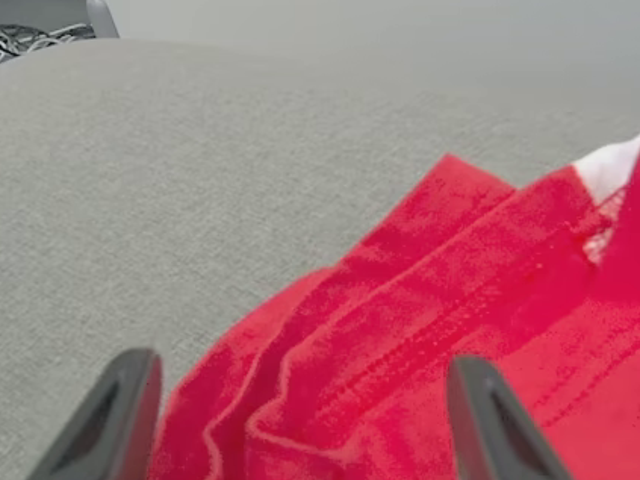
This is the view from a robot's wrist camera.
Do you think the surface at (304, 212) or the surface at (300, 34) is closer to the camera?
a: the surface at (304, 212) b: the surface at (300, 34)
a
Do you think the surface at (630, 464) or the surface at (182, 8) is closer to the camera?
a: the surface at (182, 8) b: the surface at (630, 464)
b
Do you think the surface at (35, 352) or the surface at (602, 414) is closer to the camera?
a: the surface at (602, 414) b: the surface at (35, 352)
a
